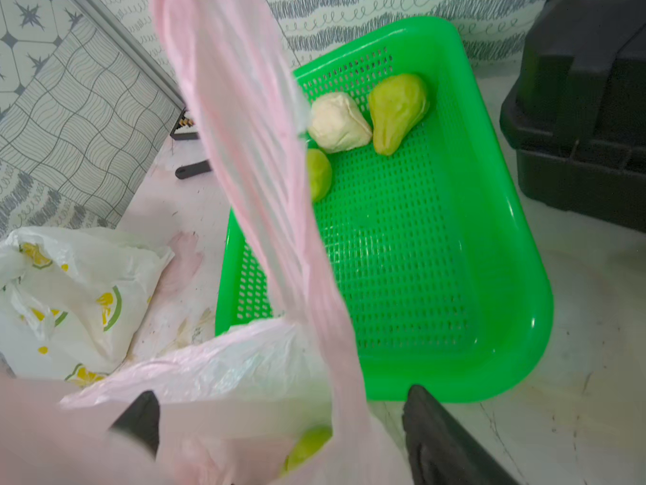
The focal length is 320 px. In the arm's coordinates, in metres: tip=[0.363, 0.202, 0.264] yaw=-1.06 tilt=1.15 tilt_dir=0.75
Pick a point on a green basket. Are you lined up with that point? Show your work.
Green basket: pixel (439, 272)
Where the gripper would land, going straight down: (417, 449)
Offset right in the picture ≈ 0.056 m
Offset up in the picture ≈ 0.136 m
Picture right, in the arm's axes = (cos(yaw), sin(yaw)) = (cos(-1.06), sin(-1.06)) = (0.489, -0.872)
Picture up, in the arm's axes = (-sin(yaw), cos(yaw)) = (0.872, 0.489)
Move = offset right · picture right + offset up · picture up = 0.056 · (0.489, -0.872) + 0.136 · (0.872, 0.489) = (0.146, 0.018) m
Target = tip + move = (0.363, 0.202) + (0.146, 0.018) = (0.509, 0.220) m
Distance to move = √(0.146² + 0.018²) = 0.147 m
Lined up (within 0.02 m)? 0.147 ≥ 0.02, so no
